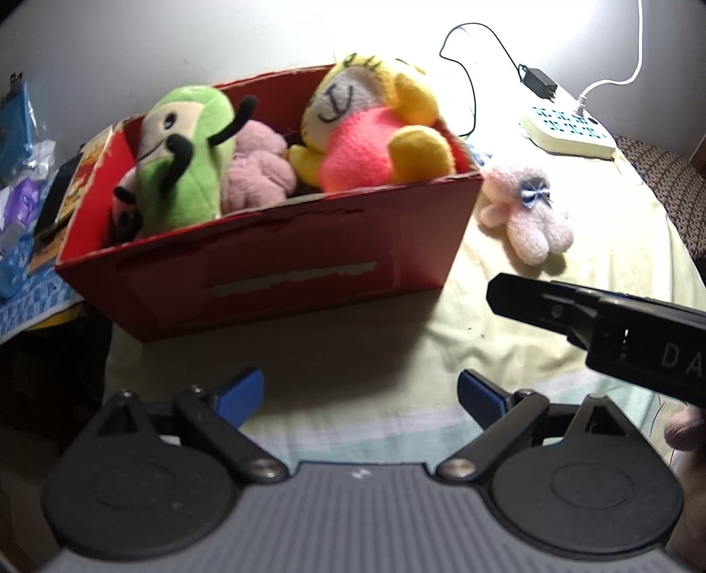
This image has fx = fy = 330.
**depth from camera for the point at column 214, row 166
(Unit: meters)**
Around 0.181 m

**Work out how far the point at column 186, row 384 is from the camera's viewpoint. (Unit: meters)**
Around 0.241 m

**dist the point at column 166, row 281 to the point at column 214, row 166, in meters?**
Around 0.081 m

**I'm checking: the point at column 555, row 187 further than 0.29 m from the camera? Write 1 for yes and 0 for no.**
1

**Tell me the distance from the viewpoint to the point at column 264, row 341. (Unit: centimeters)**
Around 26.1 cm

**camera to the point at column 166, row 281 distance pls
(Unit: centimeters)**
Around 18.9 cm

